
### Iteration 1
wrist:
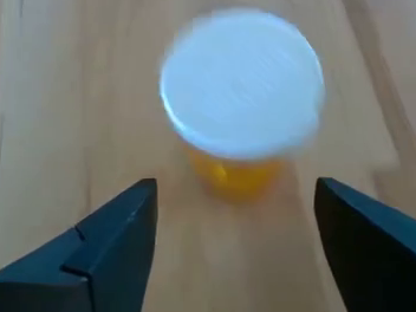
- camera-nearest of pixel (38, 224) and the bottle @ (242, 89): bottle @ (242, 89)
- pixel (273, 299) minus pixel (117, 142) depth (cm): -2.6
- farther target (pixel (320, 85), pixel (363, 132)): pixel (363, 132)

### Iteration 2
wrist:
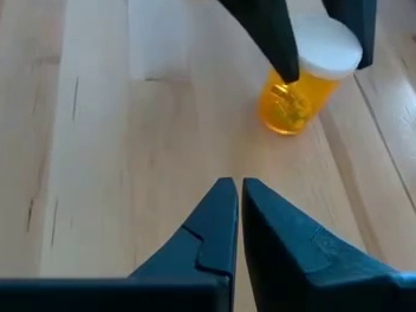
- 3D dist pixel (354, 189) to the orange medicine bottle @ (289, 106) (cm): 6.8
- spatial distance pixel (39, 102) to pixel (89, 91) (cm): 3.0
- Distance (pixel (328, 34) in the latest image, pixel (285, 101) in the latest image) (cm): 4.5
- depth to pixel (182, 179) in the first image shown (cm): 16.2
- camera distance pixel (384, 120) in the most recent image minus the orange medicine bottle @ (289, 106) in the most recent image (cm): 4.9
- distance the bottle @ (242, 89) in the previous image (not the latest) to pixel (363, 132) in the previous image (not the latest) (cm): 8.6
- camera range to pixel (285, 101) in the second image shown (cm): 23.0
